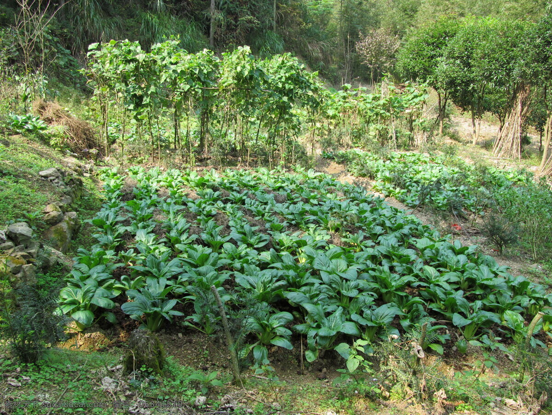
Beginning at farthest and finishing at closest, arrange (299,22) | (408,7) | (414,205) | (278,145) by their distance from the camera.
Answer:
(408,7), (299,22), (278,145), (414,205)

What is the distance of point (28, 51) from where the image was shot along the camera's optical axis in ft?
29.2

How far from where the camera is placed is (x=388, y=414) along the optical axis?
2213 millimetres

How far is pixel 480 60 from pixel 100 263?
503 inches

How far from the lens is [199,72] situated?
23.1 ft

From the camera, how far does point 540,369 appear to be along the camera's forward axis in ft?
7.48

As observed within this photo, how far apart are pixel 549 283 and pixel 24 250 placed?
532 centimetres

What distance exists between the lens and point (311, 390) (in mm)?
2443

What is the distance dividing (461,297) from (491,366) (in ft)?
2.04

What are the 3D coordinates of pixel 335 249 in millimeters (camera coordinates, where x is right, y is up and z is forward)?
(593, -418, 3787)

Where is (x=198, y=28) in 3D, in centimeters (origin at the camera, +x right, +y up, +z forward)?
(-334, 776, 1634)

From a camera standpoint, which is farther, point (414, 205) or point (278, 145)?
point (278, 145)

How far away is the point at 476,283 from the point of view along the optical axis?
11.8ft

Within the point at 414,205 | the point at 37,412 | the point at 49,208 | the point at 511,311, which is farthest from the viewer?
the point at 414,205

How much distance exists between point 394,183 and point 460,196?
1221 mm

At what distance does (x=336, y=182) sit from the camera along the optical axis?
22.5 ft

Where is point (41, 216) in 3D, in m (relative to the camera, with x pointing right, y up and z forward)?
(-2.38, -0.09, 3.84)

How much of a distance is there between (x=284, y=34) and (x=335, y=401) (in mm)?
20138

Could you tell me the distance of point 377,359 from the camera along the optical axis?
269cm

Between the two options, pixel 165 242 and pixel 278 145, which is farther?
pixel 278 145

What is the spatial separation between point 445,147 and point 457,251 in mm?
7168

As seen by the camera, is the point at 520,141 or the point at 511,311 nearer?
the point at 511,311

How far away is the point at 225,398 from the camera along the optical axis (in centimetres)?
216
